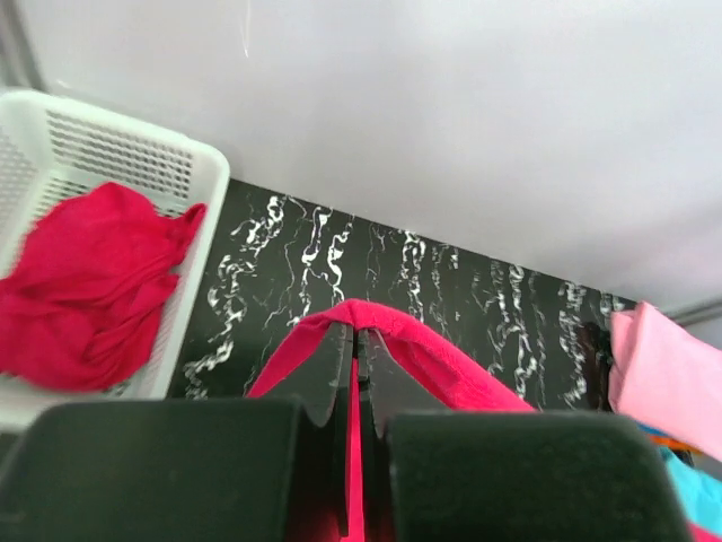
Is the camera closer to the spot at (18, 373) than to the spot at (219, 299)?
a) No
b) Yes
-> b)
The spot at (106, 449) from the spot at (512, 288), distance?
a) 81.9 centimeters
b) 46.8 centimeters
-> a)
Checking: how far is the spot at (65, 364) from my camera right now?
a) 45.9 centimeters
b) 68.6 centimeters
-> a)
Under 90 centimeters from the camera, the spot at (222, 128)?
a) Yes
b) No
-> a)
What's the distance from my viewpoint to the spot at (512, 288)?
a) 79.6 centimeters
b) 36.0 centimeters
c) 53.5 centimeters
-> a)
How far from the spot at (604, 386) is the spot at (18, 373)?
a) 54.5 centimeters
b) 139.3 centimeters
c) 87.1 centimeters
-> c)
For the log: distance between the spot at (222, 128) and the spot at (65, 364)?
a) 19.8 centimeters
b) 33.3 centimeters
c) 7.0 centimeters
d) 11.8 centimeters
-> b)
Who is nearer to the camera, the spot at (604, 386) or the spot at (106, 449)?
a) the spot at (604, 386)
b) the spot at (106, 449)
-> b)
